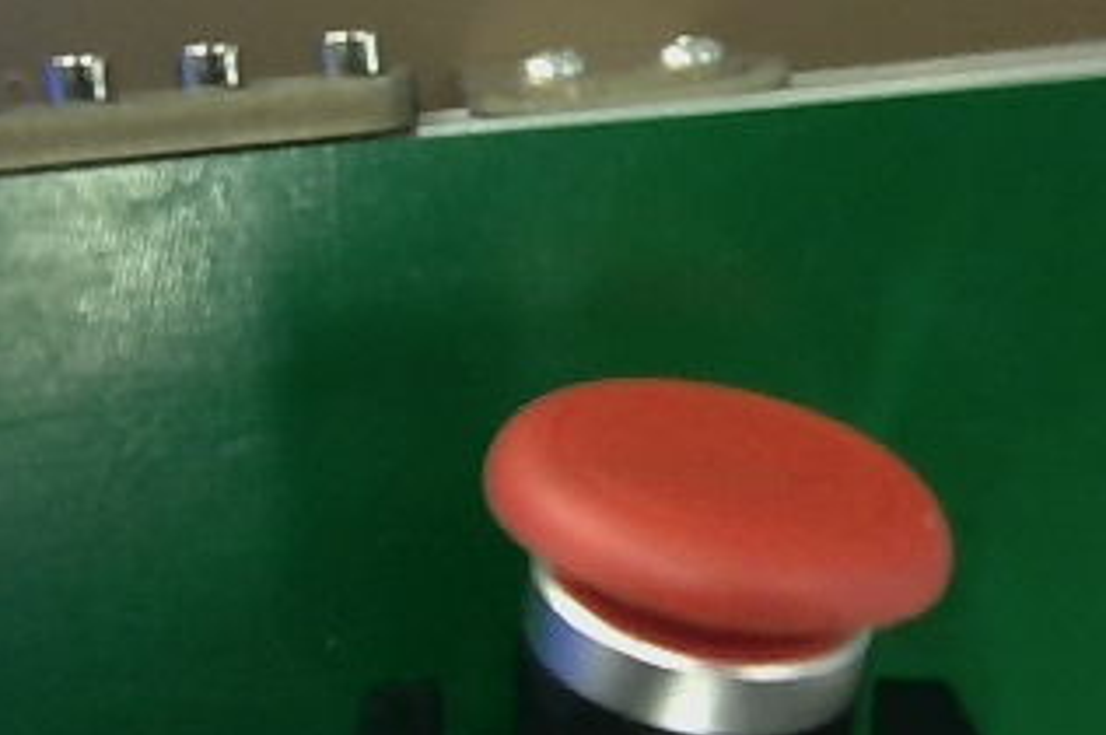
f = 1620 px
true length of the red-capped button seen at [722, 523] (mm): 42
the red-capped button seen at [722, 523] depth (mm): 139
